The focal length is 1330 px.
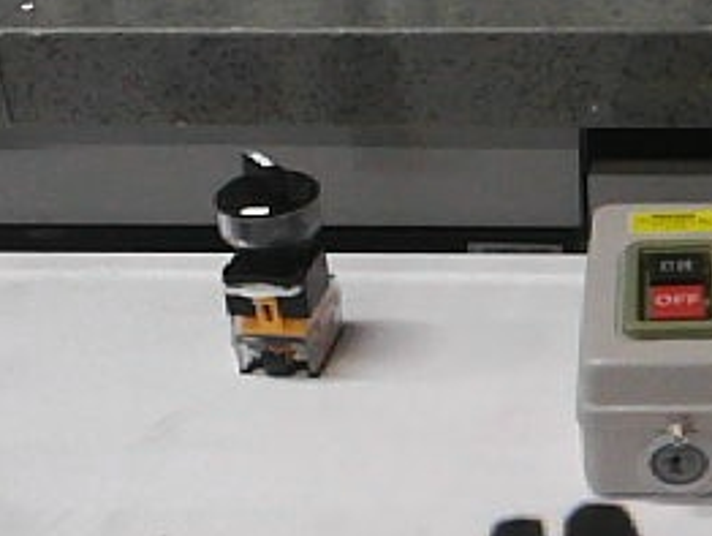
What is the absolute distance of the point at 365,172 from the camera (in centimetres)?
53.2

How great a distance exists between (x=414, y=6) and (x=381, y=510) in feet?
0.67

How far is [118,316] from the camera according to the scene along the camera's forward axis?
20.50 inches

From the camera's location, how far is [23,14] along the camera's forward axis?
1.776ft

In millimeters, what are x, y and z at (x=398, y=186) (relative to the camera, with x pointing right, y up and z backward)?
(17, 32, -532)

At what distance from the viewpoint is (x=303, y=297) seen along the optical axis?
0.45m

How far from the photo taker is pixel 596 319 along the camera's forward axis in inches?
15.24

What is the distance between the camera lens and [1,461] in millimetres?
447

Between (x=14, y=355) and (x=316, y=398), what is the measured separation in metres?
0.12

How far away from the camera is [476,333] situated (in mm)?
479

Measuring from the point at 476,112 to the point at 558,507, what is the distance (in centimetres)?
16.5

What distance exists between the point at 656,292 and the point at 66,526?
0.19 metres

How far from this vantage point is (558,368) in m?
0.45

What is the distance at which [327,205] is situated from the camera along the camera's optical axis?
54.5cm

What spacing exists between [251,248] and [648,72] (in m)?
0.15

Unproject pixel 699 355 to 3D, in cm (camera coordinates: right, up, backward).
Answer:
(9.5, -2.4, -36.2)

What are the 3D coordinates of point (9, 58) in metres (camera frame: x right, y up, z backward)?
(-0.128, 0.079, -0.527)
